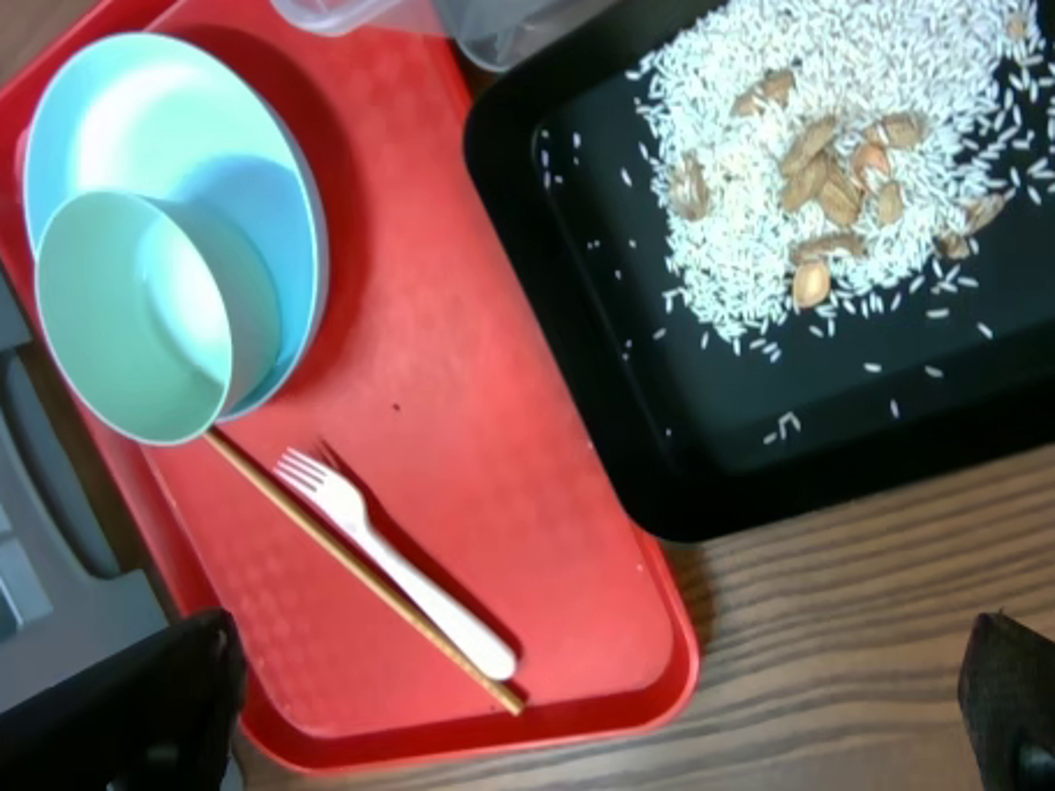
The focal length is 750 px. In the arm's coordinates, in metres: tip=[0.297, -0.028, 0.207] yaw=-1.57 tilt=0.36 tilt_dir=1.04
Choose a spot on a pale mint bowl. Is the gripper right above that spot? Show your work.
Pale mint bowl: at (158, 304)
Going straight down, the gripper lands at: (773, 335)
Offset right in the picture ≈ -0.315 m
Offset up in the picture ≈ -0.005 m (measured parallel to the ground, though from here the point appears above the landing spot)
Picture right, in the arm's axes = (cos(yaw), sin(yaw)) = (cos(-1.57), sin(-1.57)) = (0.001, -1.000)
Picture up, in the arm's axes = (-sin(yaw), cos(yaw)) = (1.000, 0.001)
Move = offset right · picture right + offset up · picture up = -0.315 · (0.001, -1.000) + (-0.005) · (1.000, 0.001) = (-0.005, 0.315) m
Goal = tip + move = (0.297, -0.028) + (-0.005, 0.315) = (0.292, 0.287) m
Length of the move = √((-0.005)² + 0.315²) = 0.315 m
Lined up (within 0.02 m)? 0.315 ≥ 0.02, so no
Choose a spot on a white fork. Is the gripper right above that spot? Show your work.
White fork: at (318, 482)
Going straight down, the gripper lands at: (773, 335)
Offset right in the picture ≈ -0.223 m
Offset up in the picture ≈ -0.092 m
Picture right, in the arm's axes = (cos(yaw), sin(yaw)) = (cos(-1.57), sin(-1.57)) = (0.001, -1.000)
Picture up, in the arm's axes = (-sin(yaw), cos(yaw)) = (1.000, 0.001)
Move = offset right · picture right + offset up · picture up = -0.223 · (0.001, -1.000) + (-0.092) · (1.000, 0.001) = (-0.092, 0.223) m
Goal = tip + move = (0.297, -0.028) + (-0.092, 0.223) = (0.205, 0.195) m
Length of the move = √((-0.092)² + 0.223²) = 0.241 m
Lined up (within 0.02 m)? 0.241 ≥ 0.02, so no
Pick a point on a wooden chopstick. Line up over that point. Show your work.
Wooden chopstick: at (436, 639)
Going straight down, the gripper lands at: (773, 335)
Offset right in the picture ≈ -0.158 m
Offset up in the picture ≈ -0.169 m
Picture right, in the arm's axes = (cos(yaw), sin(yaw)) = (cos(-1.57), sin(-1.57)) = (0.001, -1.000)
Picture up, in the arm's axes = (-sin(yaw), cos(yaw)) = (1.000, 0.001)
Move = offset right · picture right + offset up · picture up = -0.158 · (0.001, -1.000) + (-0.169) · (1.000, 0.001) = (-0.169, 0.158) m
Goal = tip + move = (0.297, -0.028) + (-0.169, 0.158) = (0.128, 0.130) m
Length of the move = √((-0.169)² + 0.158²) = 0.231 m
Lined up already (within 0.02 m)? 0.231 ≥ 0.02, so no
